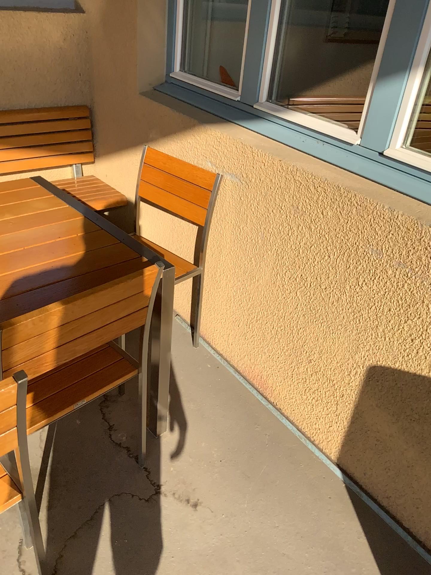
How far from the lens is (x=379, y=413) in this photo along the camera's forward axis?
1558 millimetres

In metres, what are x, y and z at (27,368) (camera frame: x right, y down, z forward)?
(-0.44, 0.19, 1.10)

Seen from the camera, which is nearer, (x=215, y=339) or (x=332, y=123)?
(x=332, y=123)

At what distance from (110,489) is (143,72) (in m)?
1.83

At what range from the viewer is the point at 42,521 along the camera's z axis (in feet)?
4.89

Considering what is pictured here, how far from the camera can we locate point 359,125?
5.01ft

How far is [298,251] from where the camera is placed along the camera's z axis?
1673 millimetres

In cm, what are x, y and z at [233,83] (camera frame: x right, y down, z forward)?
(9, -112, 265)

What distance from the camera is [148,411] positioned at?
5.75ft

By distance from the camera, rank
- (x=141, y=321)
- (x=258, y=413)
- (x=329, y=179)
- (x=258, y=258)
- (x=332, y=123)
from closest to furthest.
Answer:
(x=141, y=321) → (x=329, y=179) → (x=332, y=123) → (x=258, y=258) → (x=258, y=413)

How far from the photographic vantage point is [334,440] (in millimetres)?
1768

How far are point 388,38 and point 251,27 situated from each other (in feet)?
1.94

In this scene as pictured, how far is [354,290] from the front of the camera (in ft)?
4.97

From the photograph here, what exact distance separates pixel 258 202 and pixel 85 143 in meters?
1.43

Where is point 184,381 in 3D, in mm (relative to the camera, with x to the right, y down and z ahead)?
(-143, 423, 2111)

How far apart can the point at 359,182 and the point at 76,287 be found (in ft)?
2.92

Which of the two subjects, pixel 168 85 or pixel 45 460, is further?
pixel 168 85

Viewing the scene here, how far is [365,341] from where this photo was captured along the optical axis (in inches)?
60.2

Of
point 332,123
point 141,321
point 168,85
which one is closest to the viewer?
point 141,321

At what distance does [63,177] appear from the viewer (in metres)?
2.67

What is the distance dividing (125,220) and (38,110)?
0.73 meters

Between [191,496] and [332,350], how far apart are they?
0.70 metres

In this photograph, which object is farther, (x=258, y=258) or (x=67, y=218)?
(x=258, y=258)
